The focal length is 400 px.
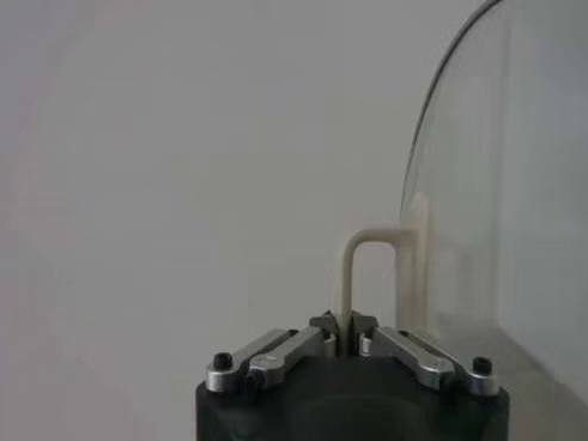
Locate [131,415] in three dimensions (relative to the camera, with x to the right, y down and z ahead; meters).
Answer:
(-0.280, 0.336, 0.700)

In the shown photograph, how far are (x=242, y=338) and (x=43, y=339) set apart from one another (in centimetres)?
34.3

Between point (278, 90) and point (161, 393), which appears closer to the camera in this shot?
point (278, 90)

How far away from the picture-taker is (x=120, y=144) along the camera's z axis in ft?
2.048

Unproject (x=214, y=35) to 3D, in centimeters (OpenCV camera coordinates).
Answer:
(-11.3, -26.8, 58.1)

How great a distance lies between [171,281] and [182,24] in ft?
1.273

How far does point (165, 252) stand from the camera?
643mm

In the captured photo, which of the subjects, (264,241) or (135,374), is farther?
(135,374)

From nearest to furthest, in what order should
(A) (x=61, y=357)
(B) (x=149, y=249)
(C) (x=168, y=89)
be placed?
(C) (x=168, y=89) < (B) (x=149, y=249) < (A) (x=61, y=357)

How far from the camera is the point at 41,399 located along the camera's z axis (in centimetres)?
71.7

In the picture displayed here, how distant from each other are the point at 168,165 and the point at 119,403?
419 millimetres

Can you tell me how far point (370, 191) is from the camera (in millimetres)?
586

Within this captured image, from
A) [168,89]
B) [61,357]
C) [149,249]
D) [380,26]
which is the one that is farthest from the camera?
[61,357]

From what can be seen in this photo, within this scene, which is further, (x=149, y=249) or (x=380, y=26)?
(x=149, y=249)

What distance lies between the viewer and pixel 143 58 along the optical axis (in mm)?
600

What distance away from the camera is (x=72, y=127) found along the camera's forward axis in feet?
2.073

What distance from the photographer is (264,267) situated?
0.626 m

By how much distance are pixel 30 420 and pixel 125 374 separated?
20.2 centimetres

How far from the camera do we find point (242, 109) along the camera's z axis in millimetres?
592

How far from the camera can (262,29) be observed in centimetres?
57.2

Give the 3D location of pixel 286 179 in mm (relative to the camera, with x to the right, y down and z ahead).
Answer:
(-9, -62, 600)

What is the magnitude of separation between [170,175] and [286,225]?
194 mm

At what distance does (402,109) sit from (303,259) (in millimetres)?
269
